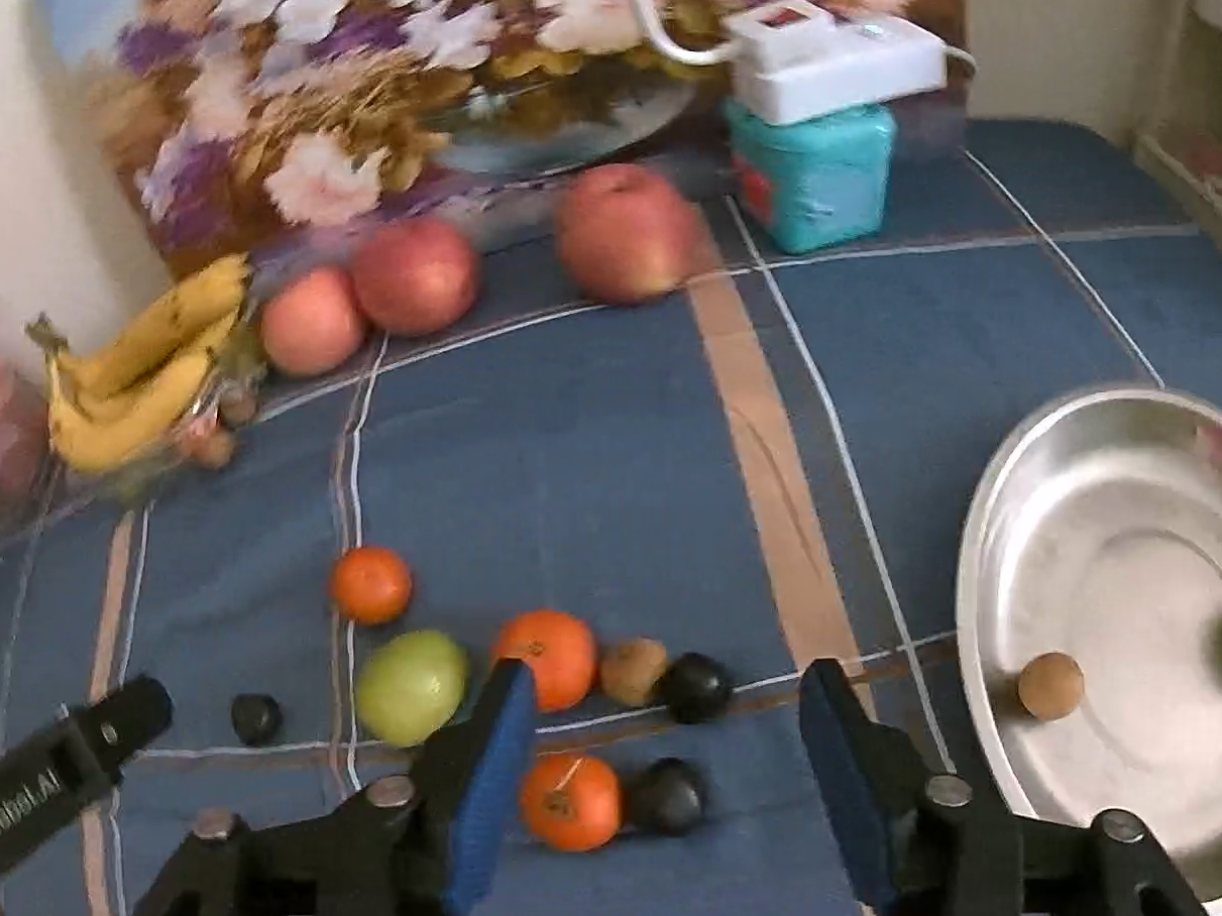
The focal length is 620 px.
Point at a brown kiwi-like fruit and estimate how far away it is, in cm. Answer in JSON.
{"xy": [634, 670], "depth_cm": 22.1}
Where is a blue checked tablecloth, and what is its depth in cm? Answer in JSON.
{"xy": [586, 468], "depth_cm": 28.4}
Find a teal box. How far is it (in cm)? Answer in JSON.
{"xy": [813, 170], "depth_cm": 29.0}
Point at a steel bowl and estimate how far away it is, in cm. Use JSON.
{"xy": [1000, 529], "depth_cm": 22.4}
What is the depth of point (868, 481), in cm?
25.9
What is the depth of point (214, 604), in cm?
28.6
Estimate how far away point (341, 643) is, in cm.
26.3
